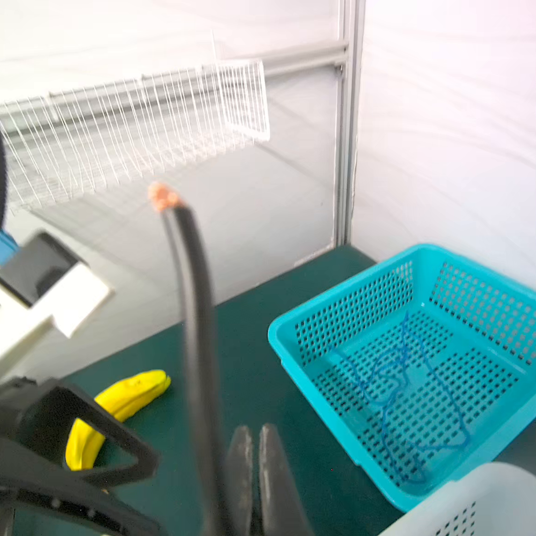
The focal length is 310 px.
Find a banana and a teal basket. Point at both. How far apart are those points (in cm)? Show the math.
Banana: pixel (134, 392), depth: about 45.5 cm
Teal basket: pixel (429, 355), depth: about 49.8 cm
Gap in the image plane: about 45.6 cm
Depth gap = 49.8 - 45.5 = 4.3 cm
Total distance = sqrt(gap in the image plane^2 + depth gap^2) = sqrt(45.6^2 + 4.3^2) = 45.8 cm
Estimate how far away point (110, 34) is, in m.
0.412
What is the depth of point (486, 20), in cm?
39.1
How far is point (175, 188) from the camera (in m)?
0.549
